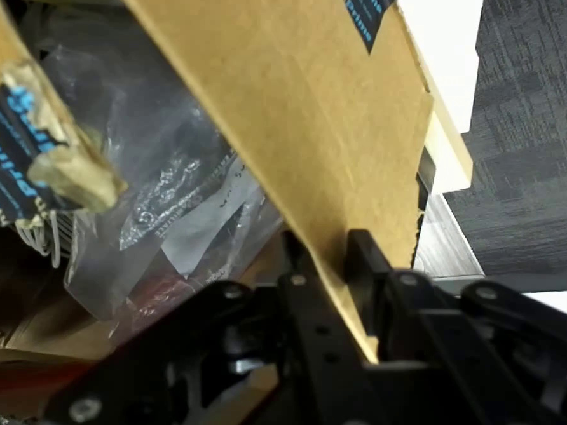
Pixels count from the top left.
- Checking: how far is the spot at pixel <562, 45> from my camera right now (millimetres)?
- Around 1206mm.
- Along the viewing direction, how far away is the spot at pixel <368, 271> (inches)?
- Around 5.8in.
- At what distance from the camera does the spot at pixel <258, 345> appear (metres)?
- Around 0.121m.
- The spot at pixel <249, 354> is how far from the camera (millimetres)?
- Around 121mm.
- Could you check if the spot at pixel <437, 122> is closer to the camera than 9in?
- No.
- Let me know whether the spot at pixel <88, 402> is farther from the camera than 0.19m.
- No.
